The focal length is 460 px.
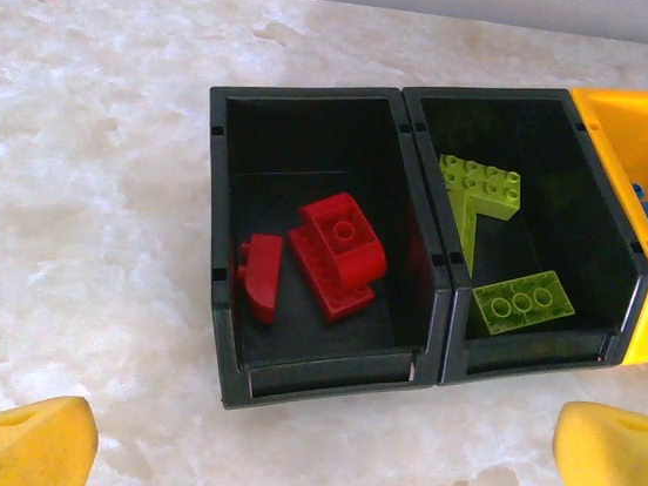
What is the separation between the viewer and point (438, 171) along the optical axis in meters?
0.27

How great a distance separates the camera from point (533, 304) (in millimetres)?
301

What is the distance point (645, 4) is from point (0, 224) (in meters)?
0.61

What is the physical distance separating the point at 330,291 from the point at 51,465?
0.703ft

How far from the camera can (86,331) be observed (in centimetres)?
27.8

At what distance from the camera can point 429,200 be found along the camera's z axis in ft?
0.87

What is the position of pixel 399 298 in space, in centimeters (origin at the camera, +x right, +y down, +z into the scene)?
(4.7, 3.5, 28.7)

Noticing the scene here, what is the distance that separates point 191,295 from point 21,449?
0.749ft

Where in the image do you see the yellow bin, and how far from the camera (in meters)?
[622, 122], 0.337 meters

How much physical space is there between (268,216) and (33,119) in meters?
0.19

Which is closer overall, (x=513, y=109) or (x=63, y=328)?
(x=63, y=328)

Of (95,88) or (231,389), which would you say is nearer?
(231,389)

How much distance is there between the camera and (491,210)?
344mm

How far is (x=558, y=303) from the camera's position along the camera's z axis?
0.30m

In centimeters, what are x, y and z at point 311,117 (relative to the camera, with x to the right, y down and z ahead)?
(-0.8, -8.0, 29.8)

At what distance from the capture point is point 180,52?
396 mm

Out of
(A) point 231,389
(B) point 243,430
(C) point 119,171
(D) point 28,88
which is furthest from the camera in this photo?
(D) point 28,88

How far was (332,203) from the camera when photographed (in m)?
0.29
